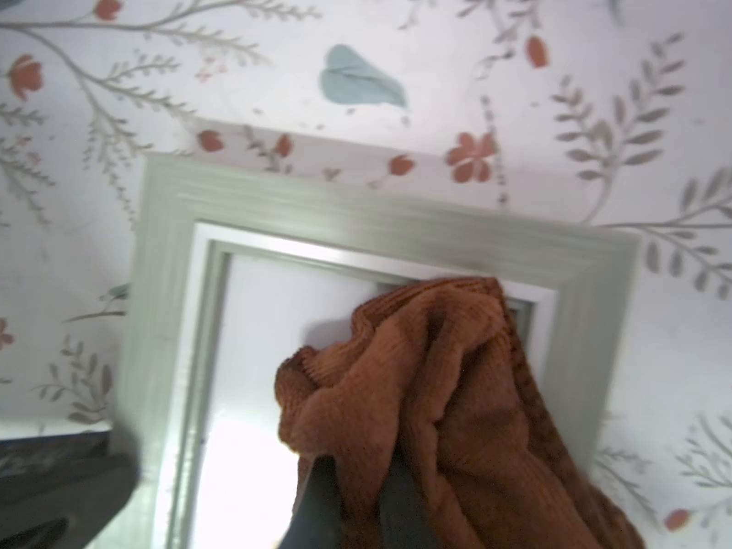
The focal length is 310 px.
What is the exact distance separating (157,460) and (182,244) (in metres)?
0.068

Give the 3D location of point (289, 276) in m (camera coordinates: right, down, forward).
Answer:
(-0.028, 0.000, 0.112)

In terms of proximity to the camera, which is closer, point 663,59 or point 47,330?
point 663,59

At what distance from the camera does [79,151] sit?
116mm

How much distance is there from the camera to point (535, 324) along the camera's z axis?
0.302 ft

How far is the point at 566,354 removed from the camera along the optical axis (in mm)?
92

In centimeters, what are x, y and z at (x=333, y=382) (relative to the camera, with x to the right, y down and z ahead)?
(-1.0, 3.1, 9.6)

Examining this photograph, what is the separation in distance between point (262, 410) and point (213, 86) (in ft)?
0.372

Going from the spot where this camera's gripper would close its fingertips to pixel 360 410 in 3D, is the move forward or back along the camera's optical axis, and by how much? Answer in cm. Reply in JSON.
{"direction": "back", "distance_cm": 2.0}

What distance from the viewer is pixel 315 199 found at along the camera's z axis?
0.305ft

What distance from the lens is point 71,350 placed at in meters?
0.121

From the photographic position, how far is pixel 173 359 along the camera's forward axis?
0.101m

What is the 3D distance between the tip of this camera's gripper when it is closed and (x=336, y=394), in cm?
2.8

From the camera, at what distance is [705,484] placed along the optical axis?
0.104 metres

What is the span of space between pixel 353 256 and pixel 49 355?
13.3 cm

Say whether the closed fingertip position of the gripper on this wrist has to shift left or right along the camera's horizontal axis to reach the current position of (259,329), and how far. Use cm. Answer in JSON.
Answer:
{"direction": "left", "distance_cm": 3.8}

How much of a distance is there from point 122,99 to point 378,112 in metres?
0.098

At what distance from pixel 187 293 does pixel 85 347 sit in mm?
61

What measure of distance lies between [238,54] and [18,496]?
5.38 inches

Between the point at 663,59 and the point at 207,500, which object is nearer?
the point at 663,59

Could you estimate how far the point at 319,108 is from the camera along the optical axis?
108 mm

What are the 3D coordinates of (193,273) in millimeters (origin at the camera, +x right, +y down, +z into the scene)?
(-57, 0, 100)

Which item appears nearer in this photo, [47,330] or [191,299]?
[191,299]

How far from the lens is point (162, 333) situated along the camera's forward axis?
100 millimetres

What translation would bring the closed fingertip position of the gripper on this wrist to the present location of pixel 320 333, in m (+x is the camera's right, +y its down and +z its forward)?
(-0.015, -0.029, 0.016)
